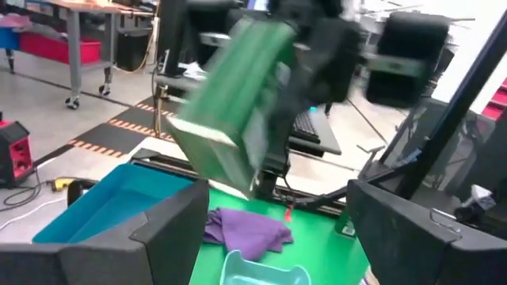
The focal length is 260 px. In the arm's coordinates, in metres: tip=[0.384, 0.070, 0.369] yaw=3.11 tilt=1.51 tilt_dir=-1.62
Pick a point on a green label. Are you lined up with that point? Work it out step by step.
Green label: pixel (238, 104)
Where the gripper would land if lowered vertically: below the picture
Error right in the picture ≈ -0.024 m
Error up in the picture ≈ 0.010 m
Picture right, in the arm's axes = (cos(yaw), sin(yaw)) = (cos(3.11), sin(3.11)) = (-1.000, 0.032)
Picture up, in the arm's axes = (-sin(yaw), cos(yaw)) = (-0.032, -1.000)
Move = error right · picture right + error up · picture up = -0.024 · (-1.000, 0.032) + 0.010 · (-0.032, -1.000) = (0.024, -0.011) m
New position = tip + move = (0.384, 0.070) + (0.024, -0.011) = (0.408, 0.059) m
Length of the move = √(0.024² + (-0.011)²) = 0.026 m
Lined up (within 0.02 m)? 0.026 ≥ 0.02, so no
